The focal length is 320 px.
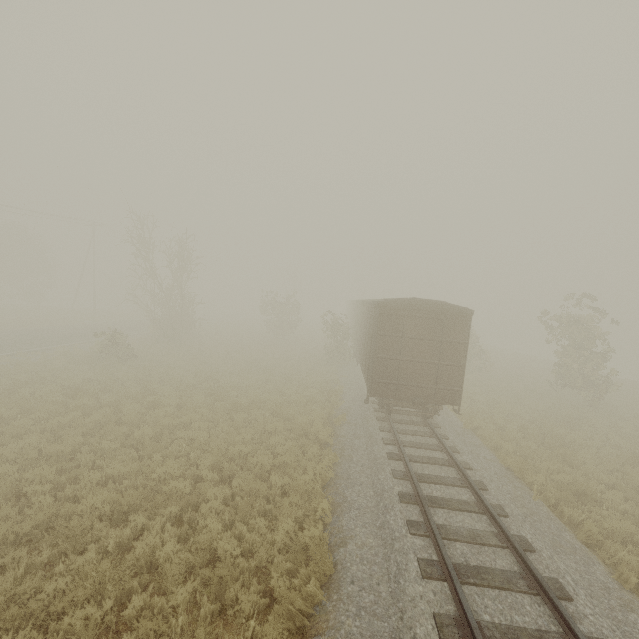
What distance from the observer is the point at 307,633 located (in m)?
4.96

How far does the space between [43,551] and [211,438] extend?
457 cm

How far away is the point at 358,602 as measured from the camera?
517 cm

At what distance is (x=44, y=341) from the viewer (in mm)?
22469

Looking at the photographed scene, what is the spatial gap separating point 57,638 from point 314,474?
5.98m

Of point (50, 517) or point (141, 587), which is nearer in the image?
point (141, 587)

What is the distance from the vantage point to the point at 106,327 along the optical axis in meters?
31.0

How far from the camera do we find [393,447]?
415 inches

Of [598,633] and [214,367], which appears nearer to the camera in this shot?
[598,633]

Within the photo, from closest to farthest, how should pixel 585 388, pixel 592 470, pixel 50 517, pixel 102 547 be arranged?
pixel 102 547, pixel 50 517, pixel 592 470, pixel 585 388

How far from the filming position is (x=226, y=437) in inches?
420

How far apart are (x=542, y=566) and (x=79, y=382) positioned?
1730 cm

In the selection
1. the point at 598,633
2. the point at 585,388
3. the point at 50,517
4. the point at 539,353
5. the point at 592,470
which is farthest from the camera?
the point at 539,353

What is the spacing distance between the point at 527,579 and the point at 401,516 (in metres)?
2.37

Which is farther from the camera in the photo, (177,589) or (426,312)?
(426,312)

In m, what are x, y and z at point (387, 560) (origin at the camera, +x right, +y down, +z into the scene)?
(1.29, 4.56, 6.04)

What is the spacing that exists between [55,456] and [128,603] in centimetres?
566

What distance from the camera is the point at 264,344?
30578 millimetres

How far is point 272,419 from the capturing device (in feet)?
41.9

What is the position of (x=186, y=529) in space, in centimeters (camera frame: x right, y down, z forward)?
(-277, 437, 664)
